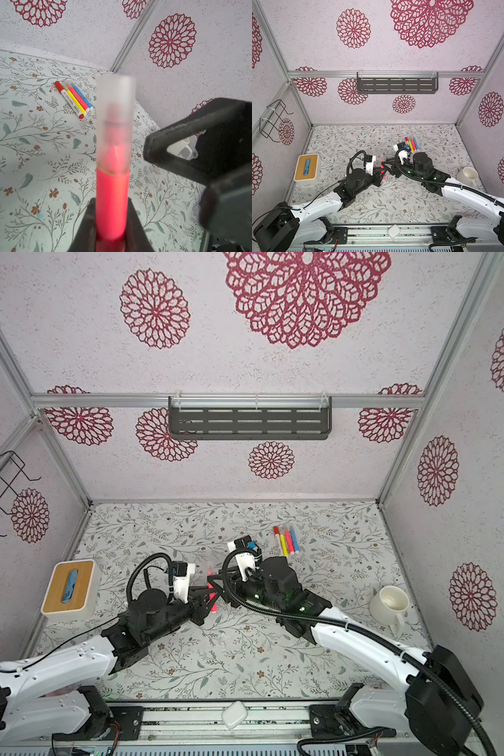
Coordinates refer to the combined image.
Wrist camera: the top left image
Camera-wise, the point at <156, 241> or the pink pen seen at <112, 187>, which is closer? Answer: The pink pen seen at <112, 187> is closer.
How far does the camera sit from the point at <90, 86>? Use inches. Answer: Depth: 21.8 inches.
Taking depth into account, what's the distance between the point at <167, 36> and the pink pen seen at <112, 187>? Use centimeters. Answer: They're about 75.9 centimeters apart.
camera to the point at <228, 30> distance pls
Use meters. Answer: That's 0.551 meters.
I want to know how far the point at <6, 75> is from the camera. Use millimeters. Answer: Roughly 338 millimeters.
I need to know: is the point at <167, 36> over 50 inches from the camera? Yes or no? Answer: no
